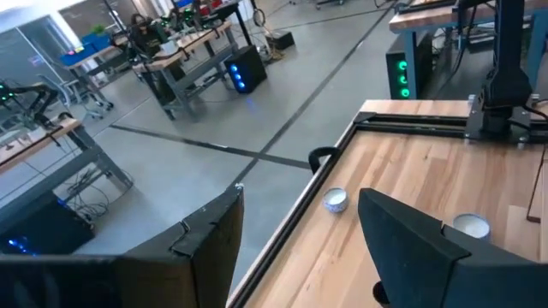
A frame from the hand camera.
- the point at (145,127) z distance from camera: 167.3 in.
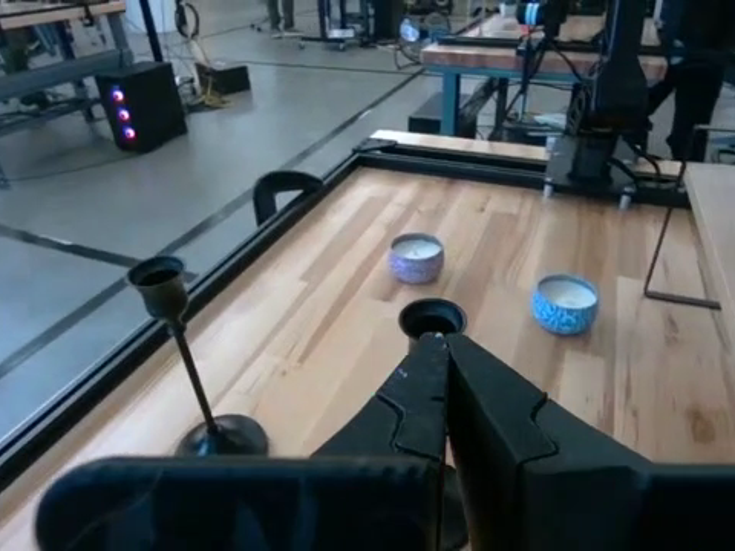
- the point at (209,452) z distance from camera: 14.7 in.
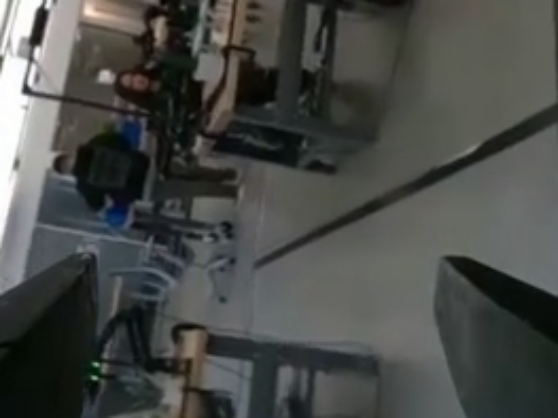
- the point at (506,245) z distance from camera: 99.4 in.
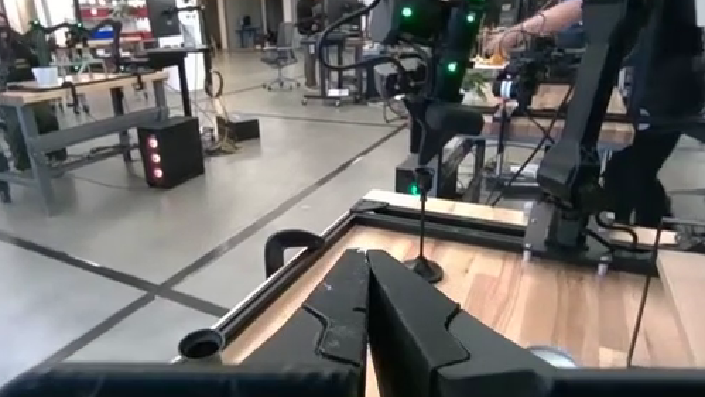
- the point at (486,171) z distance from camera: 110.5 in.
